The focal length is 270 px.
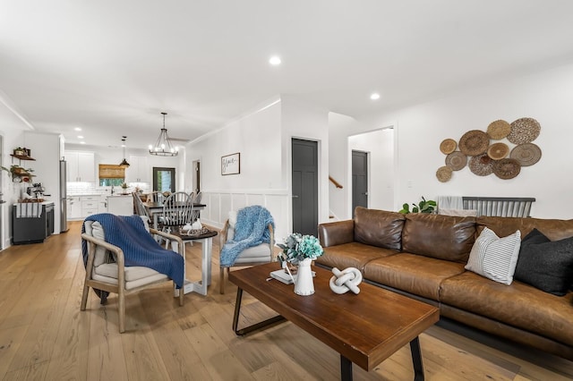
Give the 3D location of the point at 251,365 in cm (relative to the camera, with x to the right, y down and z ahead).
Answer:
(-22, 107, 166)

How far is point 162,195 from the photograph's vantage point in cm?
532

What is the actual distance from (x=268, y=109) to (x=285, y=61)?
1.70 meters

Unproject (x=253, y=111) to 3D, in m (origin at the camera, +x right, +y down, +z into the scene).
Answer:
(-0.65, -1.57, 5.40)

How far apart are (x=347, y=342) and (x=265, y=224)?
1.99 metres

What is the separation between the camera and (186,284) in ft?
9.14

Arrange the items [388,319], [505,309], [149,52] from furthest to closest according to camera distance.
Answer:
[149,52] → [505,309] → [388,319]

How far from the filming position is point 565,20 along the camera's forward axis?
2.56 meters

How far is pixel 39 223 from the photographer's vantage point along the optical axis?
17.1 ft

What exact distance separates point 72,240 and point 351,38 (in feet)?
20.6

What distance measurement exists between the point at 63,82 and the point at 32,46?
1.13 m

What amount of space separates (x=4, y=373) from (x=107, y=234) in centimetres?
98

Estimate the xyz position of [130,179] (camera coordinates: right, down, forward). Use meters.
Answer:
(-5.73, -0.41, 9.99)

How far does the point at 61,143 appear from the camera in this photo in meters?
6.82

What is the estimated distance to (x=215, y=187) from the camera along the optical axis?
7.42 m

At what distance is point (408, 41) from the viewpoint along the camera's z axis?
290 cm

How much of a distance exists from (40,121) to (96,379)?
271 inches

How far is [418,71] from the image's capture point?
3.67m

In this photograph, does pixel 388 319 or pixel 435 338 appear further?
pixel 435 338

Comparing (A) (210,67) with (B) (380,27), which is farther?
(A) (210,67)

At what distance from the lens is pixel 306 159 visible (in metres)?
5.09

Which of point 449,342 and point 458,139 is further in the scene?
point 458,139

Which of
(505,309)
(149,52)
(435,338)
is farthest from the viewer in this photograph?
(149,52)
